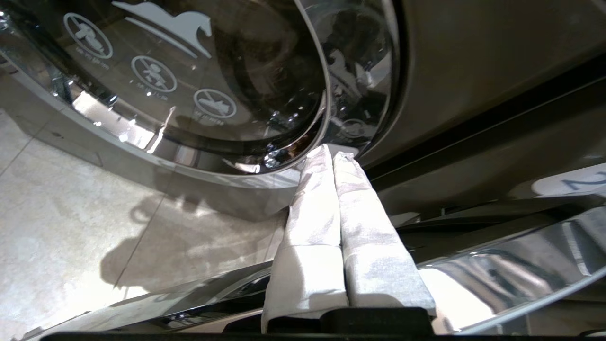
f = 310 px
Find the real distance, not the image one, between pixel (68, 194) and pixel (127, 178). Answer in metres. Just the number.
0.132
distance from camera to pixel (145, 229) (metres)? Just the number.
0.803
In this picture, how far from the camera is pixel (68, 194) (metres)? Just the number.
0.758
How far does pixel (127, 178) lie from the point of view of this shot (metres)? Just the number.
0.823
Range to pixel (147, 187) (metres)? Just the number.
0.841
